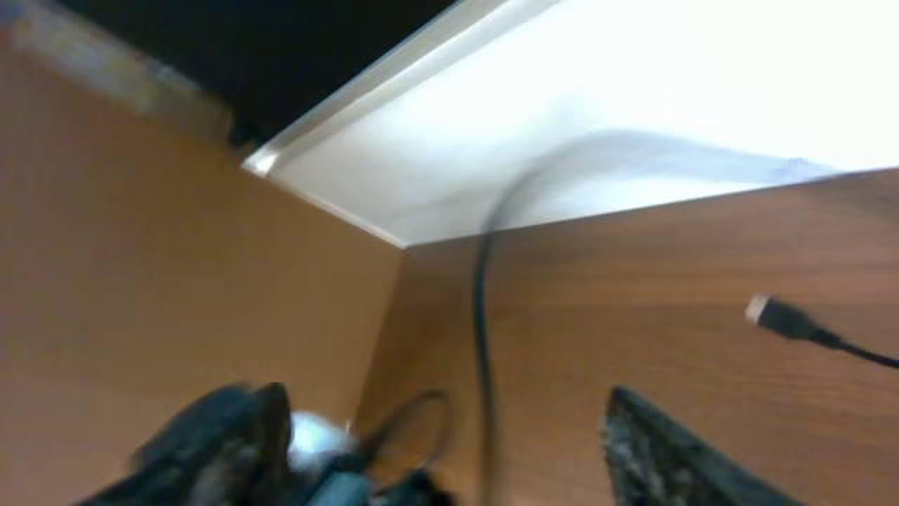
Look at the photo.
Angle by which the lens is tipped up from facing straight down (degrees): 54
